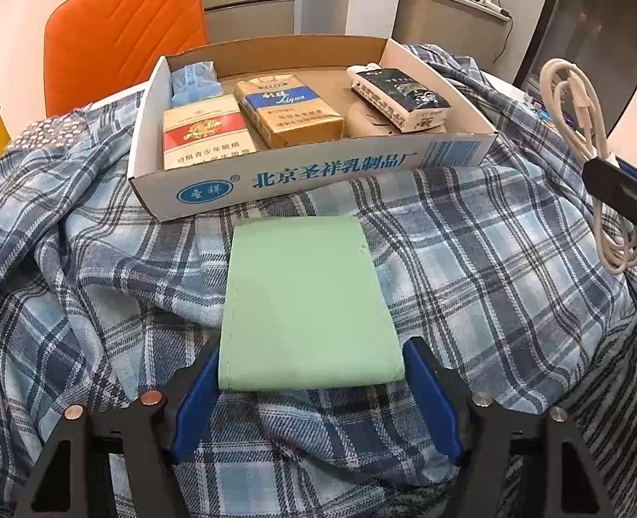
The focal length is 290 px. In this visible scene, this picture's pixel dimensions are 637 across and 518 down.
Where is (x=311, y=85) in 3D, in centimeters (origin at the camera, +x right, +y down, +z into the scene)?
(-0.6, -16.2, 23.8)

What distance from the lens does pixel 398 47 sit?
0.774ft

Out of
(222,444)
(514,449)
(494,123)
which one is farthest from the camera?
(494,123)

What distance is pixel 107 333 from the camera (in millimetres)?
117

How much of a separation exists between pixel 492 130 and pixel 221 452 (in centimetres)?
25.3

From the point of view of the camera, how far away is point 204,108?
174 millimetres

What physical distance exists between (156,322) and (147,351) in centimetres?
1.6

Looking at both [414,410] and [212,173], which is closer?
[414,410]

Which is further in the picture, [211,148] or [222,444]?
[211,148]

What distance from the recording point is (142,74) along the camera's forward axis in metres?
0.380

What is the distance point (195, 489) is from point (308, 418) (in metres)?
0.063

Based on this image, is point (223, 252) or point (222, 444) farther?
point (223, 252)

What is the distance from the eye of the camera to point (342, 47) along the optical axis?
24.7 cm

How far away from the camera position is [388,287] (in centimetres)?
14.0

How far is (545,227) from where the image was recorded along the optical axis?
18.0 cm

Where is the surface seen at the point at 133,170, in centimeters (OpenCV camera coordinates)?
(-9.3, -4.5, 12.1)

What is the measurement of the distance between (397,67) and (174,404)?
0.325 meters

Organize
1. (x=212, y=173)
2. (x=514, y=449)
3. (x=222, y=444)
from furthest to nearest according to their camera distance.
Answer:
1. (x=212, y=173)
2. (x=222, y=444)
3. (x=514, y=449)

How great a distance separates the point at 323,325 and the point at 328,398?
3.4 centimetres

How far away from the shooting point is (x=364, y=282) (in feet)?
0.416

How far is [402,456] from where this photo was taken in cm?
9.0

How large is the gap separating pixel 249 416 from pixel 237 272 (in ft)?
0.209

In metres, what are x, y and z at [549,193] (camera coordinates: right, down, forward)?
(0.192, -0.055, 0.181)
